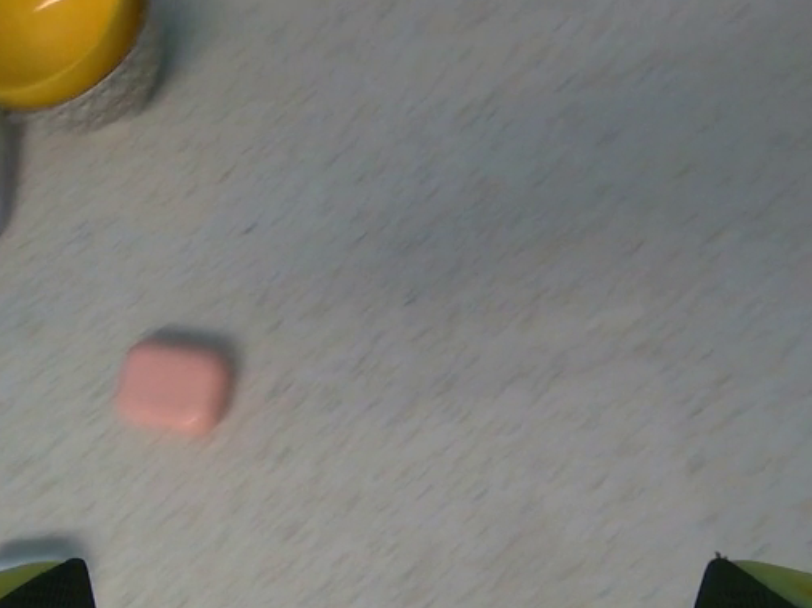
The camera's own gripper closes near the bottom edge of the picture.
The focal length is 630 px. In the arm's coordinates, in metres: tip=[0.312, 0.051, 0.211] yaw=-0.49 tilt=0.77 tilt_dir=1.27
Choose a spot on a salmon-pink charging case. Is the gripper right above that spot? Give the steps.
Salmon-pink charging case: at (174, 384)
Spot straight below the gripper: (469, 566)
Error right in the image ~ -0.141 m
Error up in the image ~ 0.087 m
Image right, in the arm's axes = (cos(yaw), sin(yaw)) = (cos(-0.49), sin(-0.49)) = (0.882, -0.471)
Image up, in the arm's axes = (-sin(yaw), cos(yaw)) = (0.471, 0.882)
Move = error right * image right + error up * image up = -0.141 * (0.882, -0.471) + 0.087 * (0.471, 0.882) = (-0.083, 0.143) m
Target = tip + move = (0.312, 0.051) + (-0.083, 0.143) = (0.229, 0.194) m
Distance to move = sqrt((-0.083)**2 + 0.143**2) = 0.165 m
Lined up (within 0.02 m)? 0.165 >= 0.02, so no
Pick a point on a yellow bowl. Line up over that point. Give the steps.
Yellow bowl: at (36, 31)
Spot straight below the gripper: (469, 566)
Error right in the image ~ -0.232 m
Error up in the image ~ 0.295 m
Image right, in the arm's axes = (cos(yaw), sin(yaw)) = (cos(-0.49), sin(-0.49)) = (0.882, -0.471)
Image up, in the arm's axes = (-sin(yaw), cos(yaw)) = (0.471, 0.882)
Move = error right * image right + error up * image up = -0.232 * (0.882, -0.471) + 0.295 * (0.471, 0.882) = (-0.066, 0.369) m
Target = tip + move = (0.312, 0.051) + (-0.066, 0.369) = (0.246, 0.420) m
Distance to move = sqrt((-0.066)**2 + 0.369**2) = 0.375 m
Lined up to begin with (within 0.02 m)? 0.375 >= 0.02, so no
